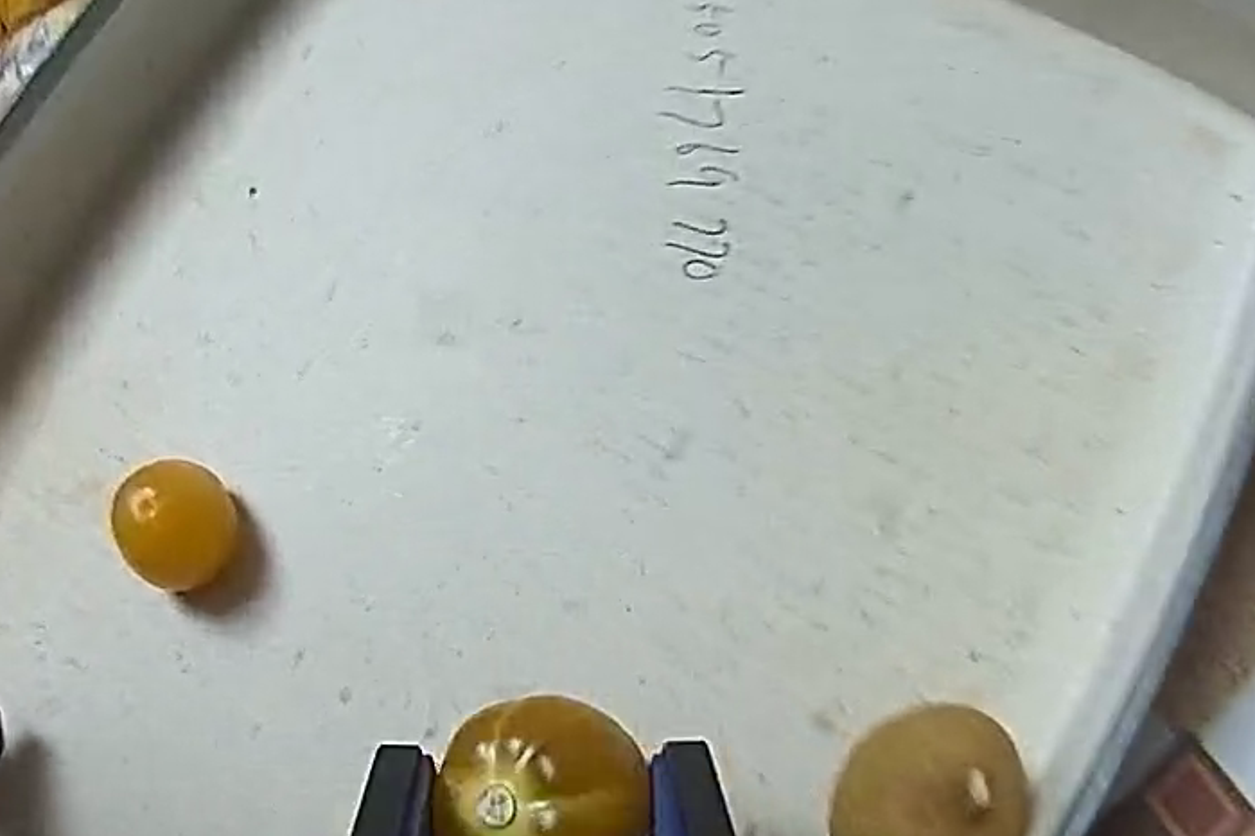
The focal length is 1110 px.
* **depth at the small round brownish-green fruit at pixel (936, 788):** 12.5 centimeters
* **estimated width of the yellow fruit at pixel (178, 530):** 2.2 centimeters
